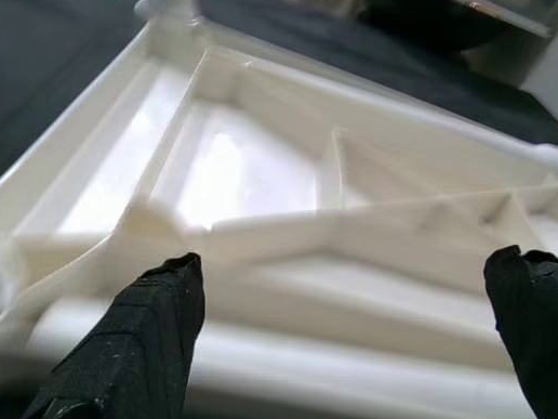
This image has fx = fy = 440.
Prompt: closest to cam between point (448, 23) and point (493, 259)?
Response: That's point (493, 259).

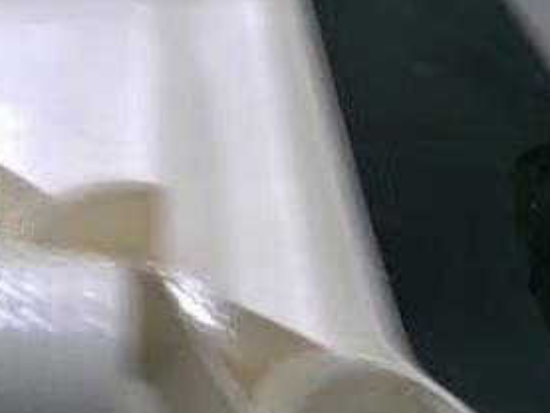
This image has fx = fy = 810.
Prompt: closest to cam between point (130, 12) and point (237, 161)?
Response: That's point (237, 161).

